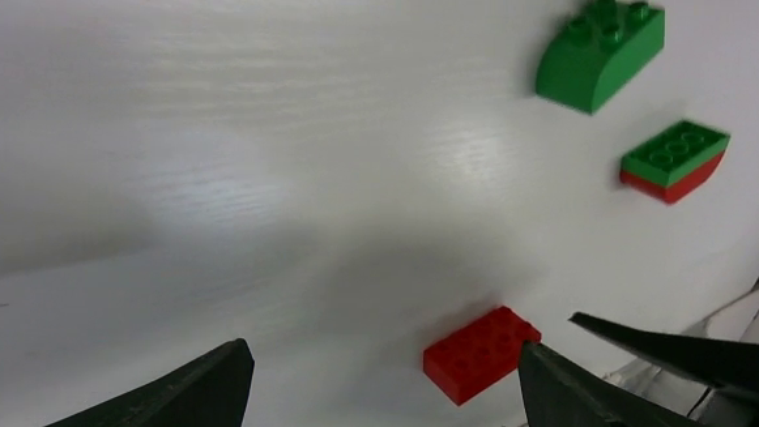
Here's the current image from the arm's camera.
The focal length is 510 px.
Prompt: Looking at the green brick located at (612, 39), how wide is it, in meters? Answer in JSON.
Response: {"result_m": 0.036}

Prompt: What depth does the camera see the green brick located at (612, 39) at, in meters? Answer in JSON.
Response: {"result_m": 0.205}

